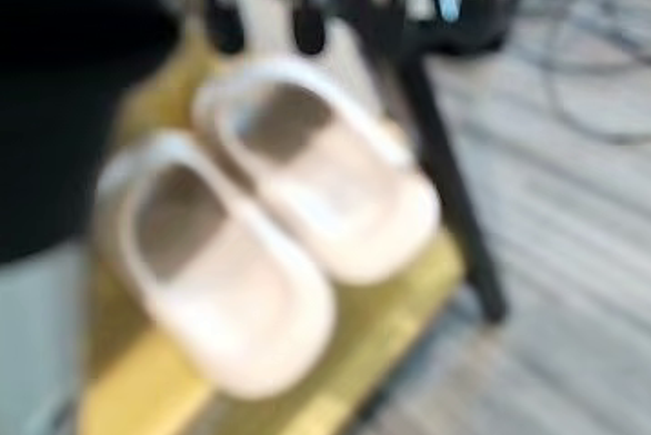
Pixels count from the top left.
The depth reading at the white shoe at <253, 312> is 0.350 metres.
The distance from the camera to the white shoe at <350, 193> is 0.400 metres.
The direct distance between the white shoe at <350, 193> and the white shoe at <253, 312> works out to 0.102 metres.
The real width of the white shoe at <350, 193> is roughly 0.098 metres.
